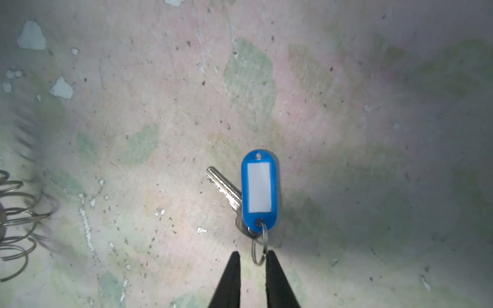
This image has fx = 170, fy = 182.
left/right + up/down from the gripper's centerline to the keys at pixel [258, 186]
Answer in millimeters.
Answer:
6 mm to the right and 26 mm up.
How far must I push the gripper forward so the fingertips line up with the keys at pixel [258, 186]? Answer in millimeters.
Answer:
28 mm.
